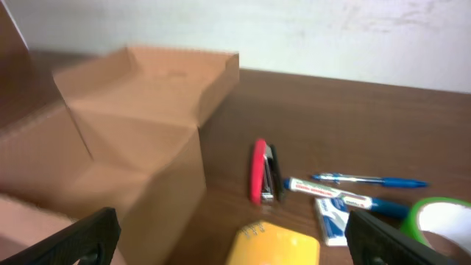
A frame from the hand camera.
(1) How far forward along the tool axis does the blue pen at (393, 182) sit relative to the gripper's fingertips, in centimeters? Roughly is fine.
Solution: 18 cm
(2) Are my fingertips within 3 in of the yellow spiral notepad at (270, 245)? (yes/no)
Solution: no
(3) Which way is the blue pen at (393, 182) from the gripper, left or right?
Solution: right
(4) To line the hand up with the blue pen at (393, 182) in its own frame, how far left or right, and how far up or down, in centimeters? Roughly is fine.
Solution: right by 20 cm and down by 11 cm
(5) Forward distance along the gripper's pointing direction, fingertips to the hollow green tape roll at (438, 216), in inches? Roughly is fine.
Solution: 4 in
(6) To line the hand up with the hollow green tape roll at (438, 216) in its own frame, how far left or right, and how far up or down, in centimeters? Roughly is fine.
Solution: right by 21 cm and down by 11 cm
